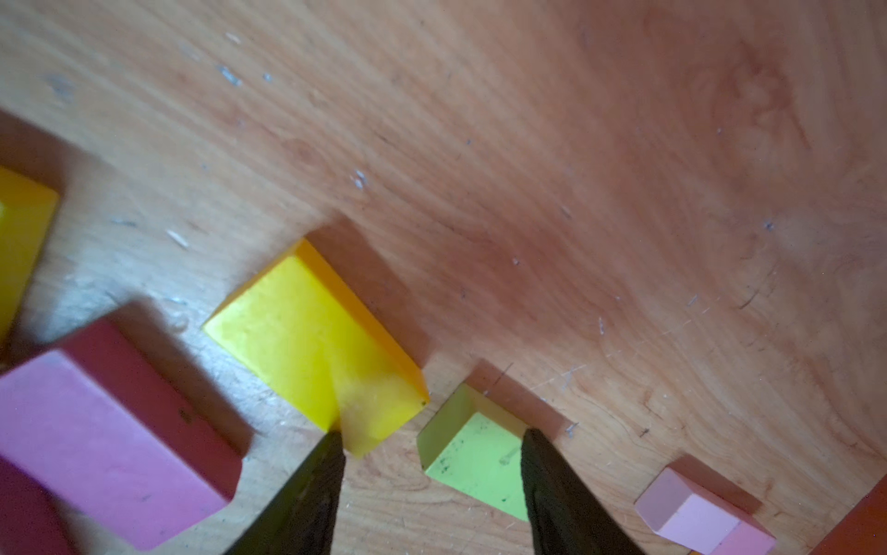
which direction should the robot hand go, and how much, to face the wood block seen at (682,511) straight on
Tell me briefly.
Needs 127mm to the right and 87mm down to point at the wood block seen at (682,511).
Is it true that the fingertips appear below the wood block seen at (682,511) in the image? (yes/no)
No.
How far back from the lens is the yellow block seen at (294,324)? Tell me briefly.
I'd say 82mm.
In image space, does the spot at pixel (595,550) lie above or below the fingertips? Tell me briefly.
The spot at pixel (595,550) appears below the fingertips in the photo.
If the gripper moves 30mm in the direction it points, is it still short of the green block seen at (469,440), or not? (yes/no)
no
